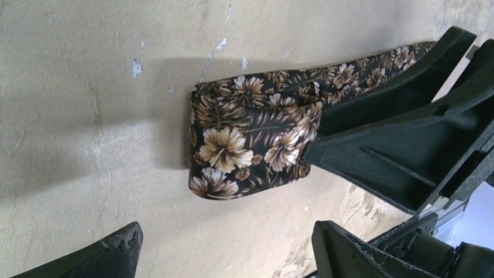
### Moving forward 40 millimetres along where it's aimed, does the hand stay short of the fabric at (x=255, y=110)? Reply YES or NO.
YES.

### Tell me which way, left or right, the TCP should go for the fabric at (x=255, y=110). Answer in a sentence.
The fabric at (x=255, y=110) lies to the gripper's right.

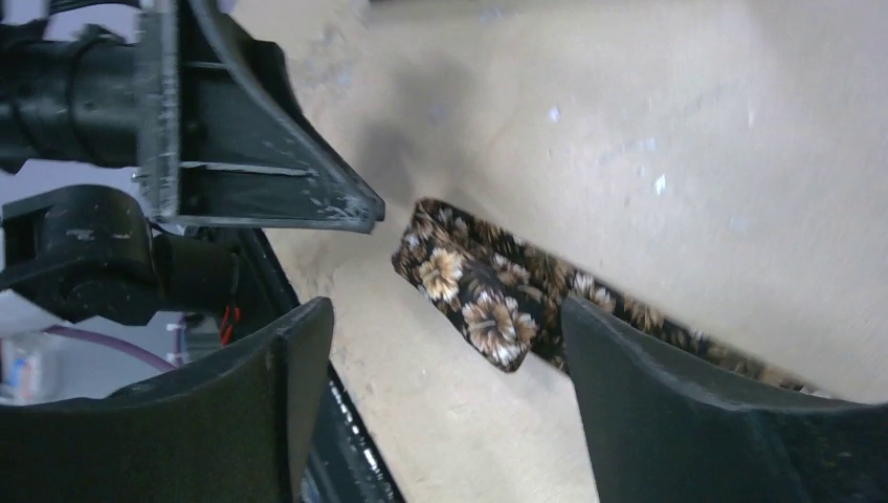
### Moving forward 22 millimetres along where it's aimed, does the hand stay short of the fabric at (x=497, y=285)? Reply YES or NO.
YES.

### Tell me which way, left or right, the TCP should go for the fabric at (x=497, y=285). Answer in a sentence.
The fabric at (x=497, y=285) lies to the gripper's right.

